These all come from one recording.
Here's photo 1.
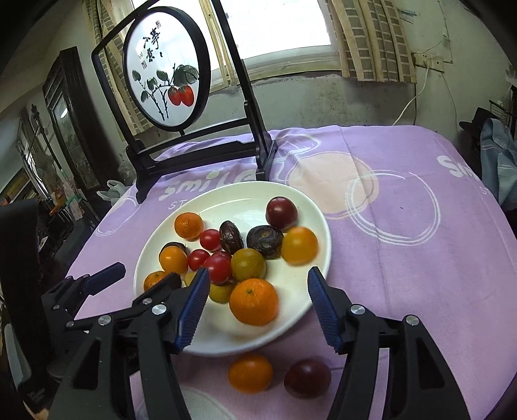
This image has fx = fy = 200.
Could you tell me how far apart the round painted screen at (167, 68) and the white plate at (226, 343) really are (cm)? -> 43.8
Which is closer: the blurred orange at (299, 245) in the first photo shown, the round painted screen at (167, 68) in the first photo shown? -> blurred orange
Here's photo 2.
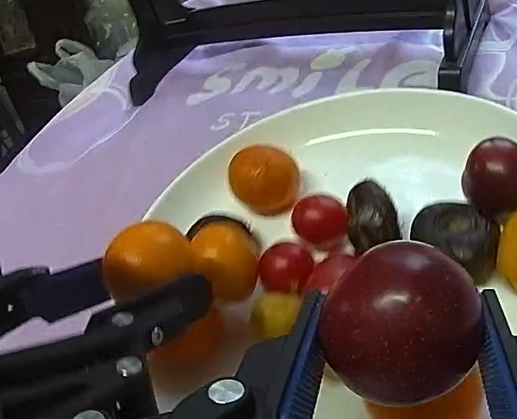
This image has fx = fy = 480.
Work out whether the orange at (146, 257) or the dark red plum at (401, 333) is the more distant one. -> orange
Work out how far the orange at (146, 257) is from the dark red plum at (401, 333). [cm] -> 11.0
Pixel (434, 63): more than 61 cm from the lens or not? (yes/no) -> No
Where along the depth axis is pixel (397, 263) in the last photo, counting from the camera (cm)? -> 10.2
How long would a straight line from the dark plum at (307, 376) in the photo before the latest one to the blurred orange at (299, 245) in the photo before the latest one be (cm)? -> 12.6
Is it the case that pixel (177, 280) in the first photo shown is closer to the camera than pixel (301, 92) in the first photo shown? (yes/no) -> Yes
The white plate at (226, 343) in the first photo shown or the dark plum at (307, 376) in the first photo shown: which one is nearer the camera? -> dark plum
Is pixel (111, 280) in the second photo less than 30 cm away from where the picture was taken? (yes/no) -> Yes
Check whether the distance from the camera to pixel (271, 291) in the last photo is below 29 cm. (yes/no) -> Yes
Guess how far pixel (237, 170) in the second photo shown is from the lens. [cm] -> 28.3
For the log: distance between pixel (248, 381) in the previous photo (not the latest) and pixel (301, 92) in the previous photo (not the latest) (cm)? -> 100.8
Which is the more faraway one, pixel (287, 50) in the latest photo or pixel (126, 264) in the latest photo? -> pixel (287, 50) in the latest photo
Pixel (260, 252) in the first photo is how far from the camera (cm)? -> 21.8
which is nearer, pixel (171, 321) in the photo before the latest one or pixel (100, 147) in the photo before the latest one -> pixel (171, 321) in the photo before the latest one
